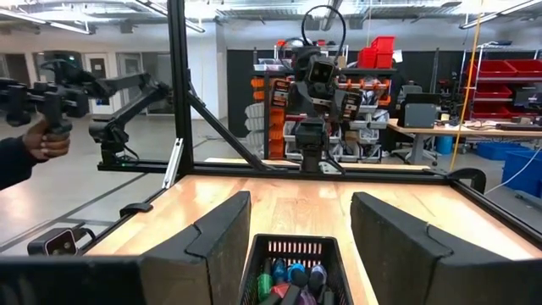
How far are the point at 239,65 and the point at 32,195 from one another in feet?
10.425

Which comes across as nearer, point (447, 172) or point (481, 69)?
point (447, 172)

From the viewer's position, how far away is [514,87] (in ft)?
11.157

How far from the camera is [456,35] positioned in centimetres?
464.4

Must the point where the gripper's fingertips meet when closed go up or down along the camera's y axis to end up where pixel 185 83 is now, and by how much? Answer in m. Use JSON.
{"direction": "up", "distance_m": 0.212}

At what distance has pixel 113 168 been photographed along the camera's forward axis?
86.3 centimetres

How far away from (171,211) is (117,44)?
5.595 metres

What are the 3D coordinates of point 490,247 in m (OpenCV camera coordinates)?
(0.366, 0.155, 0.451)

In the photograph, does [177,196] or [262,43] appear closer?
[177,196]

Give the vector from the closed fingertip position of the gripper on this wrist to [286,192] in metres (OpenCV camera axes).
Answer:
(0.029, 0.076, 0.568)

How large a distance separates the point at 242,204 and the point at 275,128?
2.693 m

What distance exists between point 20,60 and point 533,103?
25.399 ft

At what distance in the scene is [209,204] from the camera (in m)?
0.614

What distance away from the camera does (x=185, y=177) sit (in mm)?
798

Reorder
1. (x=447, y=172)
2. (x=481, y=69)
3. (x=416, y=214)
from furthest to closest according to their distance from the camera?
(x=481, y=69) > (x=447, y=172) > (x=416, y=214)

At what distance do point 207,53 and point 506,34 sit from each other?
499.4 centimetres

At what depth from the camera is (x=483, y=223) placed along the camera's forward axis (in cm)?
52.8

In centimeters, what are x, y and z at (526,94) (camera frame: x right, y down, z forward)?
(309.5, -72.4, 328.6)

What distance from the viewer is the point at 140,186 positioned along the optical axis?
312.8 centimetres

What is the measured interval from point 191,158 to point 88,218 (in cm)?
217.2

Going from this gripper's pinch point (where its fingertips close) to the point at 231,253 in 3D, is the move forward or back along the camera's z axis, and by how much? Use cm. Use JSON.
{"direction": "back", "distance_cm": 3.4}

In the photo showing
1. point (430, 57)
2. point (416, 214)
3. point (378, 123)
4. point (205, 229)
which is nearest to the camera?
point (205, 229)

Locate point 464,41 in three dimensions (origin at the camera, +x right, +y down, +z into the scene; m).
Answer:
(3.320, -1.938, 4.642)

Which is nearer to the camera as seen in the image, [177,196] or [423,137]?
[177,196]

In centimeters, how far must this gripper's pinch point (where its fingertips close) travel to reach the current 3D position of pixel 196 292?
6.3

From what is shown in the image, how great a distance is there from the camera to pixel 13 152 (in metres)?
0.509

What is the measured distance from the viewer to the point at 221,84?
498.7 centimetres
